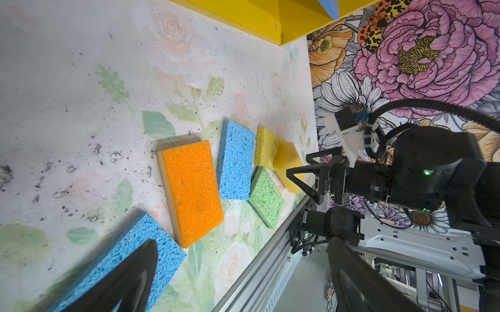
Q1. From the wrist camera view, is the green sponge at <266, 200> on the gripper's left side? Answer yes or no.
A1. no

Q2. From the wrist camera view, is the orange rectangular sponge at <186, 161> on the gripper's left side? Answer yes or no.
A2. yes

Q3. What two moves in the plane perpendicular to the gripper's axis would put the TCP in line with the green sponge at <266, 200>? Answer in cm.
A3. right: 5.0 centimeters; down: 16.0 centimeters

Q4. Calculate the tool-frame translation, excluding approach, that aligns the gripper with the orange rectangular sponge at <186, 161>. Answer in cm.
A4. left: 6.9 centimeters; down: 2.3 centimeters

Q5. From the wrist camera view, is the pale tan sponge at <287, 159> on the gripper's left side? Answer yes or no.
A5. no

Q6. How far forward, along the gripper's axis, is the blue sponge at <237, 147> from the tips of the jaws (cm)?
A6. 21.1 centimeters

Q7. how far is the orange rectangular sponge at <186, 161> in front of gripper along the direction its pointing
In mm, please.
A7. 130 millimeters

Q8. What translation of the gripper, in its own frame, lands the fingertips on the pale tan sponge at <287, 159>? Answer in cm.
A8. right: 10.1 centimeters; down: 10.5 centimeters; forward: 27.7 centimeters

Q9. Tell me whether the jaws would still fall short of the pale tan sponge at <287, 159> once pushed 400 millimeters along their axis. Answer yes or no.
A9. no

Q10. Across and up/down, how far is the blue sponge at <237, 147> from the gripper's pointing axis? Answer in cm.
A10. left: 0.8 centimeters; down: 4.4 centimeters

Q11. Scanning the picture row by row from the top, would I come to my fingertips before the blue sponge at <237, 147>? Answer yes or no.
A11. no

